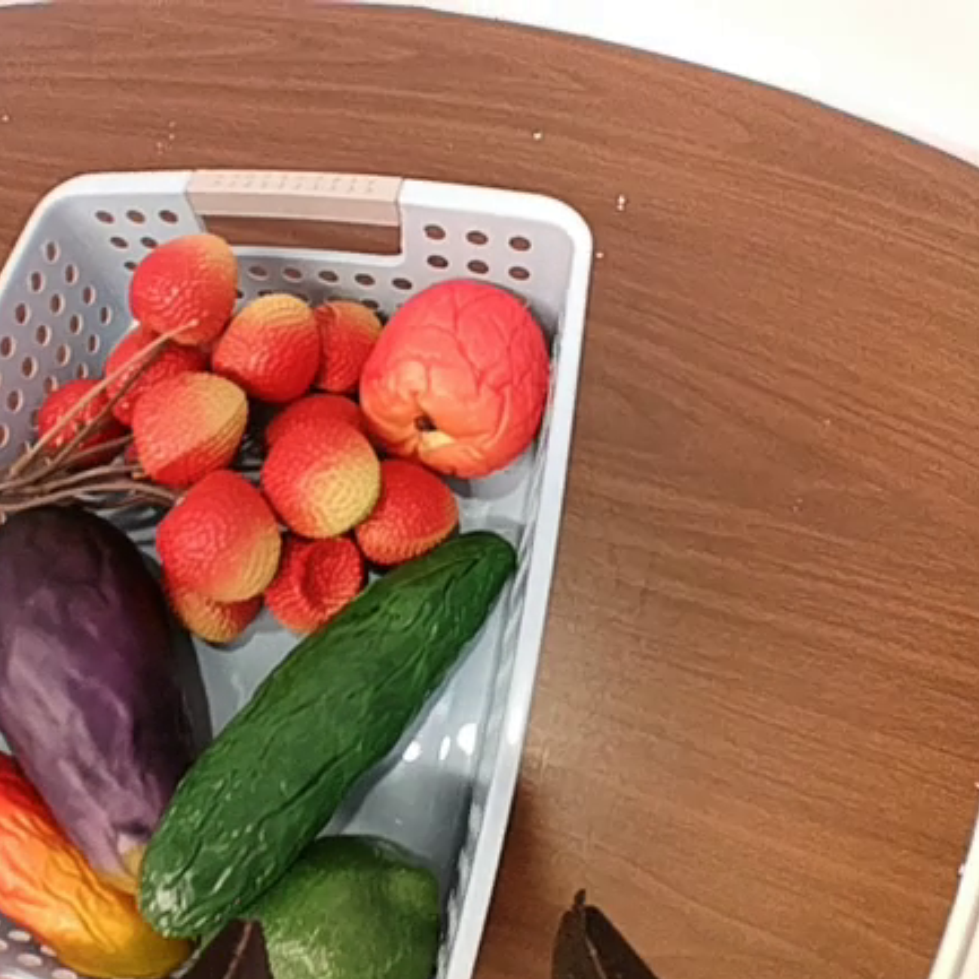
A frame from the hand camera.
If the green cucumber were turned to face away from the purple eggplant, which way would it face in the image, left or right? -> right
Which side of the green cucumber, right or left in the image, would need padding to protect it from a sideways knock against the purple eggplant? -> left
